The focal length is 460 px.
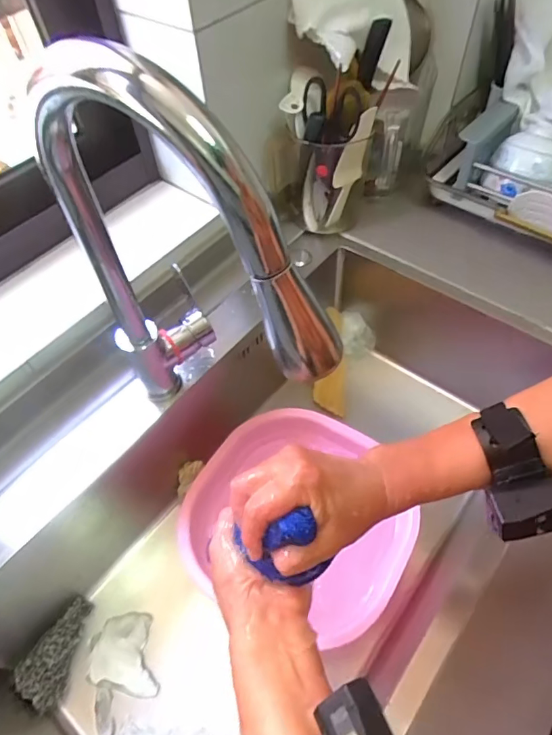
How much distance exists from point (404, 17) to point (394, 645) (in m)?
0.825

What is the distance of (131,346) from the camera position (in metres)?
0.491

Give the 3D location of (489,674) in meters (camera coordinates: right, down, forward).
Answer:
(0.186, 0.268, 0.405)

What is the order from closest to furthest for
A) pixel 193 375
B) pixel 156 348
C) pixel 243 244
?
pixel 243 244 < pixel 156 348 < pixel 193 375

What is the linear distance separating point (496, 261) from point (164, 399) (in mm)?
530

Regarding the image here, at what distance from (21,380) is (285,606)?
388mm

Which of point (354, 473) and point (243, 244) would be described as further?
point (354, 473)

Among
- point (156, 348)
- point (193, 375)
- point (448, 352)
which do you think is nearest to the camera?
point (156, 348)

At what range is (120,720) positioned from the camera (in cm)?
53.7

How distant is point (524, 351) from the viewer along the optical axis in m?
0.747

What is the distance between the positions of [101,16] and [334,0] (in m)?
0.278

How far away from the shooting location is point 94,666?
56.3cm

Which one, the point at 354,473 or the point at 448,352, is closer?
the point at 354,473

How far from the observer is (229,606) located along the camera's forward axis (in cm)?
34.5

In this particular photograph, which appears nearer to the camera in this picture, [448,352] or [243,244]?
[243,244]

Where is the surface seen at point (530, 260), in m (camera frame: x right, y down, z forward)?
(0.382, -0.161, 0.697)

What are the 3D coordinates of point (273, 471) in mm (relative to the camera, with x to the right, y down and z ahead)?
(-2, 77, 346)

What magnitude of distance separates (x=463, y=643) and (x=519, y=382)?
43.9 centimetres

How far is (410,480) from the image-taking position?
0.351 metres

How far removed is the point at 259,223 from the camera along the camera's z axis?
254mm

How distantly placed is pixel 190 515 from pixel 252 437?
13.3cm

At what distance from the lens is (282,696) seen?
294 mm

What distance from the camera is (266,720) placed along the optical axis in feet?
0.940
